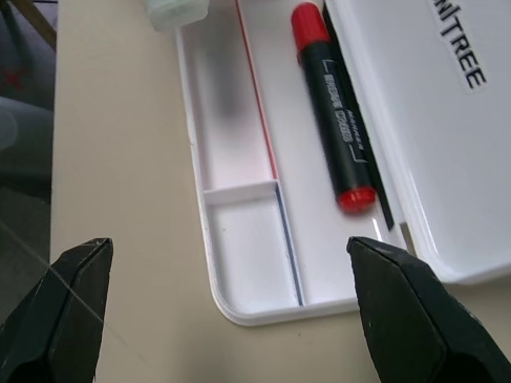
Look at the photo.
**How far does the red cap at <311, 30> sit from the red marker at <338, 119>? No need to be exact.**
Approx. 6 cm

**Let me know whether the red cap at <311, 30> exceeds 3 cm in width. Reply YES or NO.**
NO

